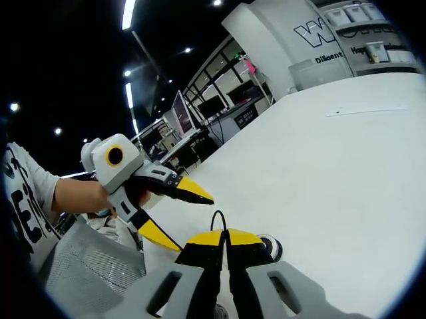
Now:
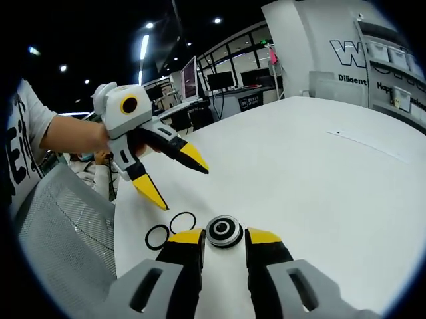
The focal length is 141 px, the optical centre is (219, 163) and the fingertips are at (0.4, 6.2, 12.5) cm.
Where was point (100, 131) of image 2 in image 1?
[99, 189]
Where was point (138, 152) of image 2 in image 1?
[141, 200]
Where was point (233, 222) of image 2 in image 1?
[269, 239]
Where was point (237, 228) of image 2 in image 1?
[274, 243]
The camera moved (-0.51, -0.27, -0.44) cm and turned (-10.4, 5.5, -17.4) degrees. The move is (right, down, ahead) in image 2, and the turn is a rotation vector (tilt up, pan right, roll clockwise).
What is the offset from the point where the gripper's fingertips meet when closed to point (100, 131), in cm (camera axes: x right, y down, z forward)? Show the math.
In image 1: (99, 189)
Lens distortion: too large to triangulate
Depth ≈ 16.7 cm
Right of the camera ≈ -19.7 cm
Down from the camera ≈ -5.3 cm
From the fingertips = (right, down, depth) − fingertips = (-19.7, -5.3, 16.7) − (0.4, 6.2, 12.5) = (-20.1, -11.5, 4.2) cm
Between the fingers? no
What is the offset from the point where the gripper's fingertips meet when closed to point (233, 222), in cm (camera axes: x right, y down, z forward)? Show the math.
In image 1: (269, 239)
Lens distortion: too large to triangulate
Depth ≈ 15.7 cm
Right of the camera ≈ 1.7 cm
Down from the camera ≈ 7.0 cm
From the fingertips = (right, down, depth) − fingertips = (1.7, 7.0, 15.7) − (0.4, 6.2, 12.5) = (1.3, 0.8, 3.2) cm
Between the fingers? no
